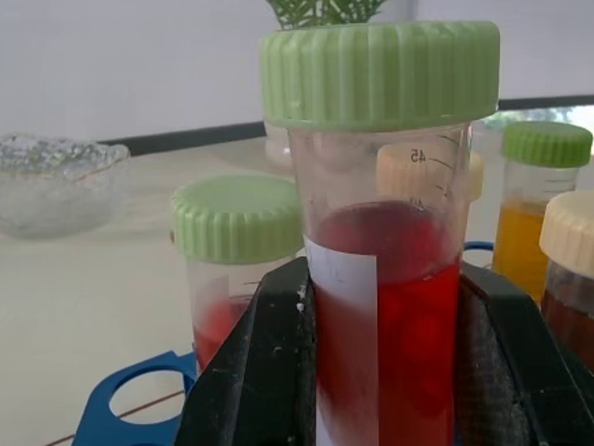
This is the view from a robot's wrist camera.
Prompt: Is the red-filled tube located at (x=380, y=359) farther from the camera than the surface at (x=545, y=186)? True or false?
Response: False.

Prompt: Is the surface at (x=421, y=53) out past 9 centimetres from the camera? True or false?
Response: False.

